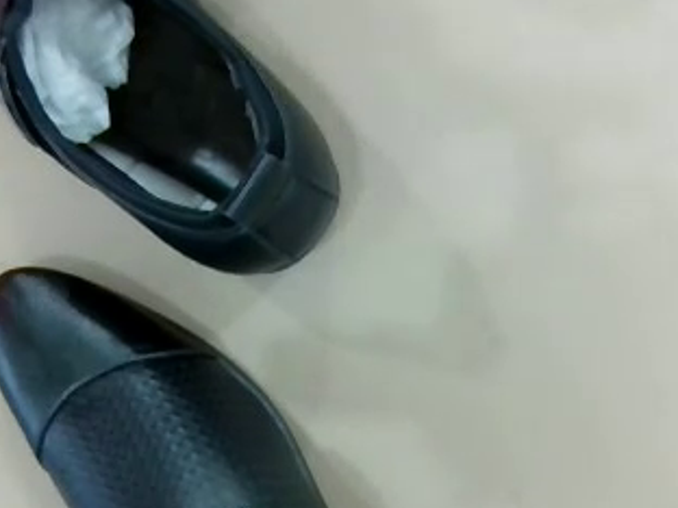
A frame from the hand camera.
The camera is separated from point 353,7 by 33 centimeters.
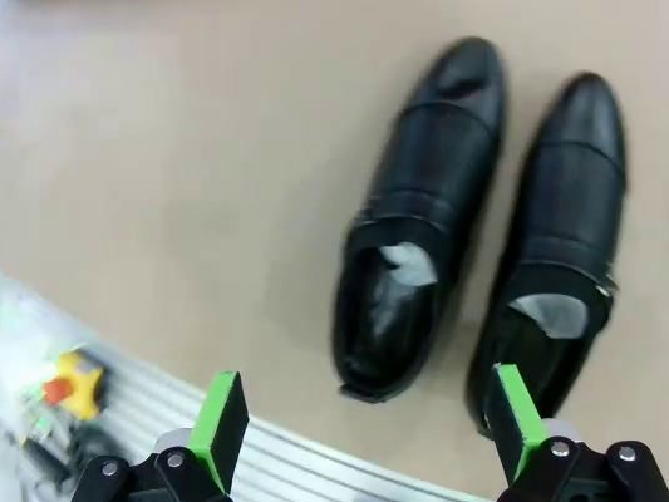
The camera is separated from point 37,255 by 49 centimeters.
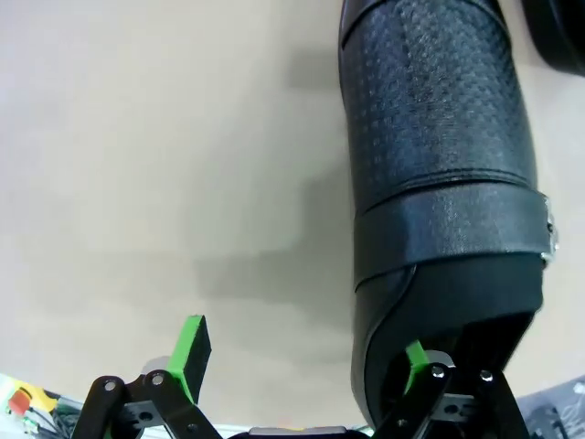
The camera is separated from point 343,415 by 24 centimeters.
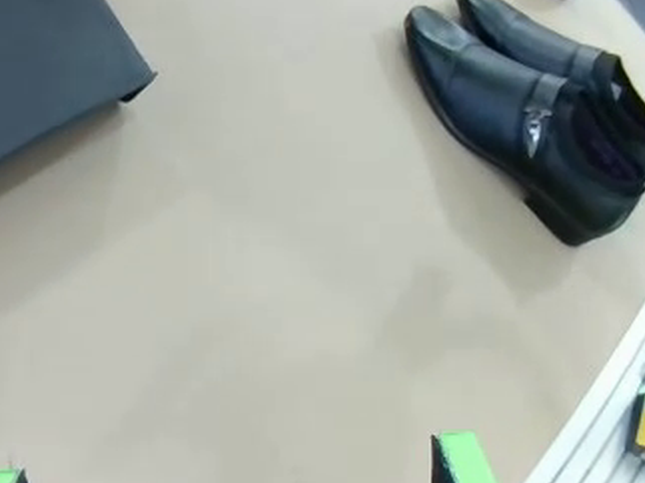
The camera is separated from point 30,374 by 41 centimeters.
